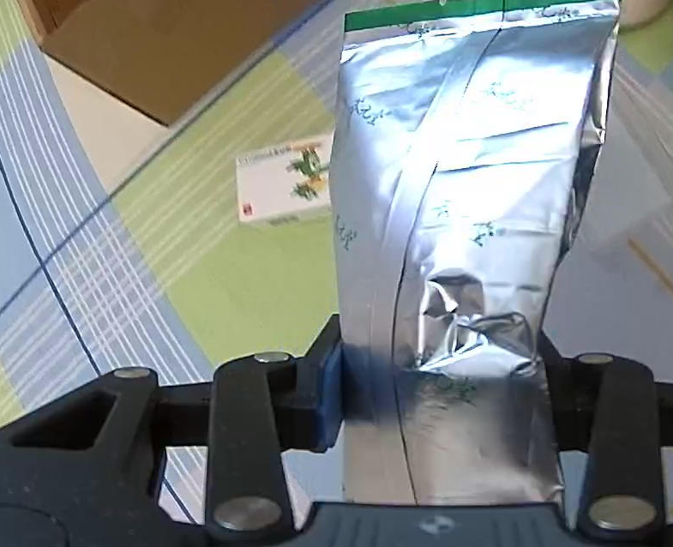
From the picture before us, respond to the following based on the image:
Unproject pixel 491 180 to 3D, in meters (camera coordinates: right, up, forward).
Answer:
(0.027, 0.016, 0.109)

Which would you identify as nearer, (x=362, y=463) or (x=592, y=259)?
(x=362, y=463)

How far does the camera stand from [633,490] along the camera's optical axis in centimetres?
6.4

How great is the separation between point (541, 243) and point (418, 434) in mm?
40

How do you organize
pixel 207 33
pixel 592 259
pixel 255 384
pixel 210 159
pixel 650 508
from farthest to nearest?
pixel 210 159 > pixel 207 33 > pixel 592 259 > pixel 255 384 > pixel 650 508

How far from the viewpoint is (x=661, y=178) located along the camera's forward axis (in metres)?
0.295

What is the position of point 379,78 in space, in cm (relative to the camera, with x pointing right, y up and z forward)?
(0.9, 4.4, 14.0)

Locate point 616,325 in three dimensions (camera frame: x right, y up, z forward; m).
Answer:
(0.137, -0.029, 0.295)

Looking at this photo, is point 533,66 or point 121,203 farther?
point 121,203

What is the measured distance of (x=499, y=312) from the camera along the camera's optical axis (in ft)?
0.338

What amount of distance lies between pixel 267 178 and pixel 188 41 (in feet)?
0.288

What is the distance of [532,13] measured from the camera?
0.413 ft

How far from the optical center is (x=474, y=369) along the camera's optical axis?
4.09 inches

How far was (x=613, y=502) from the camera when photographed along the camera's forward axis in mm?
63

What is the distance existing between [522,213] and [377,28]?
2.85 inches

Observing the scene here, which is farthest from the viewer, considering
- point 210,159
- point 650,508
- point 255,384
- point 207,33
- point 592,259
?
point 210,159

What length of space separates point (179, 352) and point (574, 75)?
30.4cm

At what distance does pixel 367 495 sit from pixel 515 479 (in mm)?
34

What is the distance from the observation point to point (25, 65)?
0.437m

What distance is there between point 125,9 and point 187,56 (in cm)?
6.3

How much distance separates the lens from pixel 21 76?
43.6 centimetres

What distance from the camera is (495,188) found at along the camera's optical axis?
0.355ft

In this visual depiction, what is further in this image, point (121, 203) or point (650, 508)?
point (121, 203)
